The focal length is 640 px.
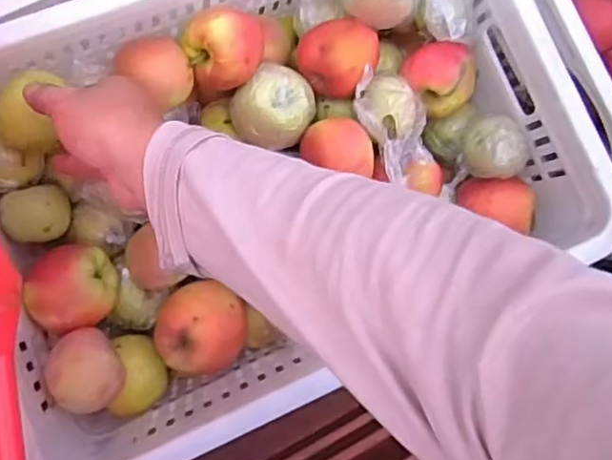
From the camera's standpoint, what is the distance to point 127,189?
1.378ft

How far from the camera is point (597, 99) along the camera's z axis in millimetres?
578

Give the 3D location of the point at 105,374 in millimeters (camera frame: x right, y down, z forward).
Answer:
(-163, 114, 527)

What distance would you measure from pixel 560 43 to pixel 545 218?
16.9 cm

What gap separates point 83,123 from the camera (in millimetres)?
416

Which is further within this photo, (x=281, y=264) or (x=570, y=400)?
(x=281, y=264)

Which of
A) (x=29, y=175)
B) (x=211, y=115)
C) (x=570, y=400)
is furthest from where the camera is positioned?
(x=211, y=115)

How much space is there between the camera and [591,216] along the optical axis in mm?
580

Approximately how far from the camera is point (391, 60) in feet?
2.079

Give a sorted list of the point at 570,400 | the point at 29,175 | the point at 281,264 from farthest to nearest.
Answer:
the point at 29,175 → the point at 281,264 → the point at 570,400

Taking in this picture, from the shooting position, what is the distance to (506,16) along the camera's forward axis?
0.566 m

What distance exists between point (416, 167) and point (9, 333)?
0.373 m

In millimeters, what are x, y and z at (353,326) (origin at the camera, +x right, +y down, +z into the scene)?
(21, 42, 295)

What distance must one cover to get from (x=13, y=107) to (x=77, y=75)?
68 millimetres

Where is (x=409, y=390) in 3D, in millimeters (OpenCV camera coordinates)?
(43, 66, 280)

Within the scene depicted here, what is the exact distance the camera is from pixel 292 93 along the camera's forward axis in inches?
22.87

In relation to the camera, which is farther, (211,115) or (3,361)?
(211,115)

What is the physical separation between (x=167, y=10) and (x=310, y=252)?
323mm

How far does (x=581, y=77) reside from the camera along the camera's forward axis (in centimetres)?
58.4

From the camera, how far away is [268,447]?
79.4 cm

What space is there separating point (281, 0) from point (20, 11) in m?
0.267

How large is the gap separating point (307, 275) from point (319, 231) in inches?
0.87

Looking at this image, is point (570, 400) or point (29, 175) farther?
point (29, 175)
